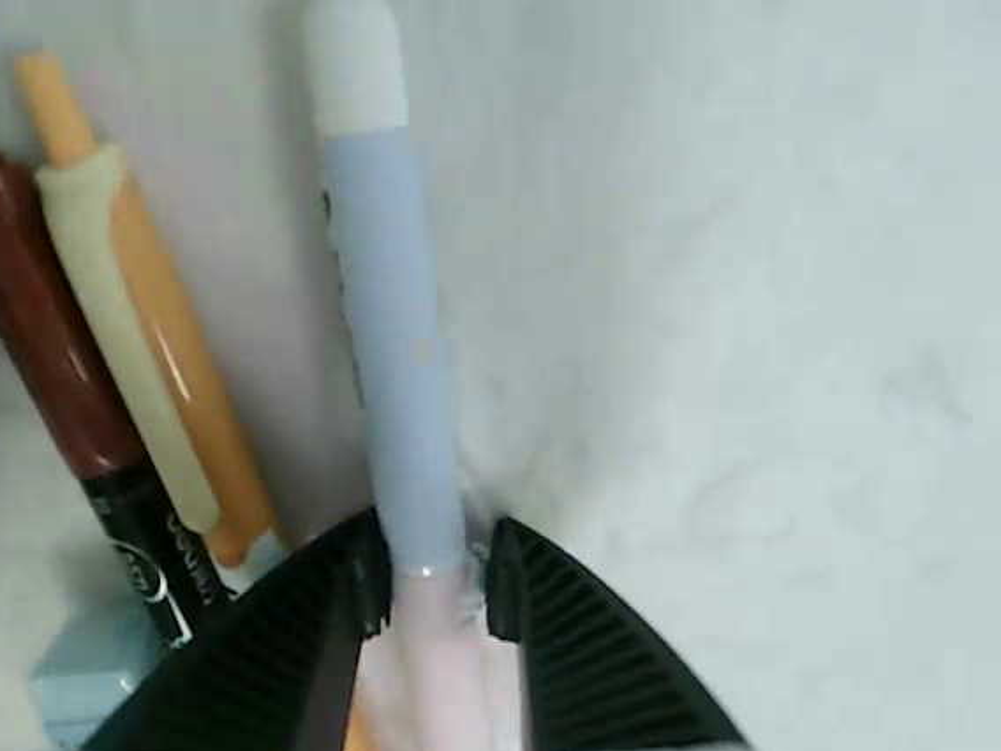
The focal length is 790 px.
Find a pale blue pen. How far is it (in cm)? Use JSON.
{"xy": [393, 337], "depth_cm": 11.5}
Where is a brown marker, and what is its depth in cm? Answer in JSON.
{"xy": [41, 300], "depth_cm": 12.5}
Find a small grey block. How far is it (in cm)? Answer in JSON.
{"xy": [87, 661], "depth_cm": 14.6}
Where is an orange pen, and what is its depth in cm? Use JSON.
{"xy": [175, 371], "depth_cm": 13.1}
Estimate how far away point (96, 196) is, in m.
0.122
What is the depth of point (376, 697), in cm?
15.1
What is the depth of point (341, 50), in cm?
11.1
